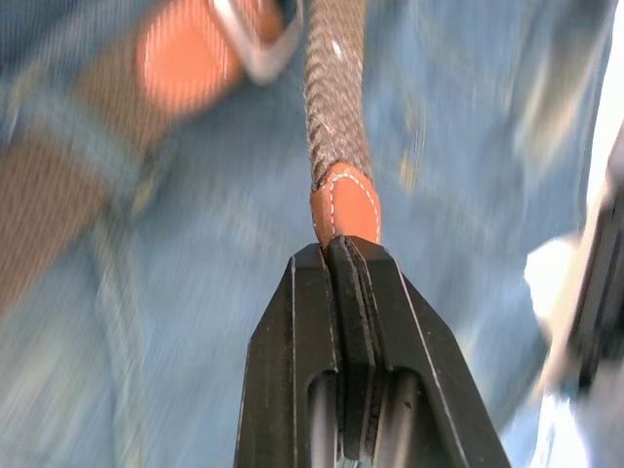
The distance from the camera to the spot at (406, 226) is 24 cm.
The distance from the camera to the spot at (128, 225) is 15 cm.
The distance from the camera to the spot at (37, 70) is 11 cm.
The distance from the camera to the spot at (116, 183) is 14 cm.
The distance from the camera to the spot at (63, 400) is 15 cm.
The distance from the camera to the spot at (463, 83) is 25 cm.
